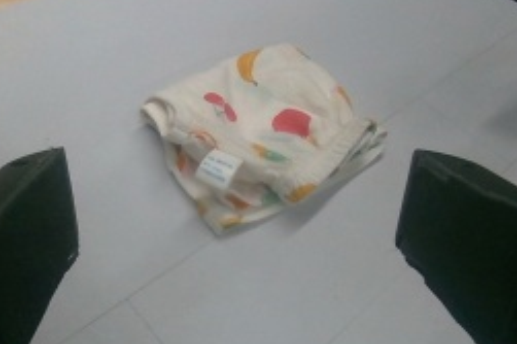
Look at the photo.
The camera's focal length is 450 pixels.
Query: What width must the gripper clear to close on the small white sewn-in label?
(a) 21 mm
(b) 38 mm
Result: a
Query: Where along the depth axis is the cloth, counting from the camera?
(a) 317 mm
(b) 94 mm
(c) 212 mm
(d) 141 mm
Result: a
